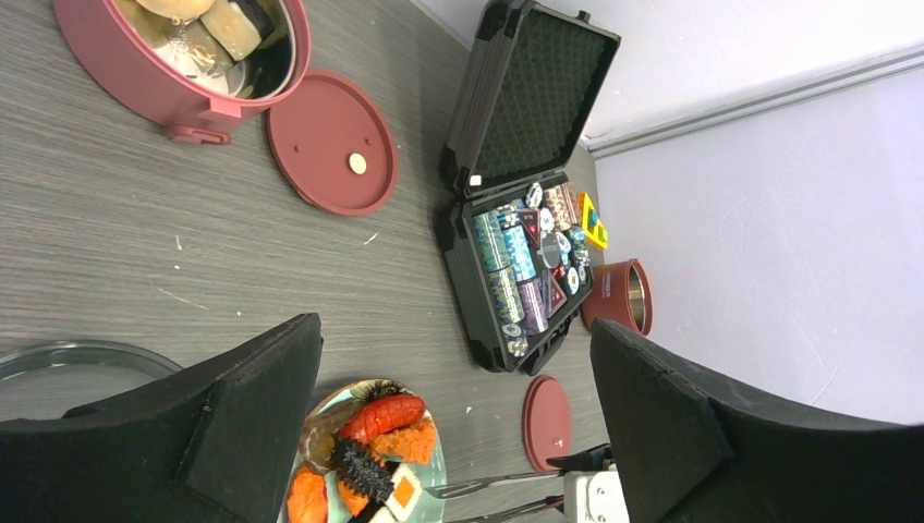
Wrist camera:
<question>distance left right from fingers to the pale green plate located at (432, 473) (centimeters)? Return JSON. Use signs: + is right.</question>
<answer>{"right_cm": -2.8}</answer>
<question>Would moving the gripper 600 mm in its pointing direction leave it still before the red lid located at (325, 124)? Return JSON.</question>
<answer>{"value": false}</answer>
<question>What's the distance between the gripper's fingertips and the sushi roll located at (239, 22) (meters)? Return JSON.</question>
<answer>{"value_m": 0.331}</answer>
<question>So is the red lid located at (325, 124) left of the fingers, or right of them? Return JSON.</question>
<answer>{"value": "left"}</answer>
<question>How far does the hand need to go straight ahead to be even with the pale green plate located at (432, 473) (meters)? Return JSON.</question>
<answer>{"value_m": 0.061}</answer>
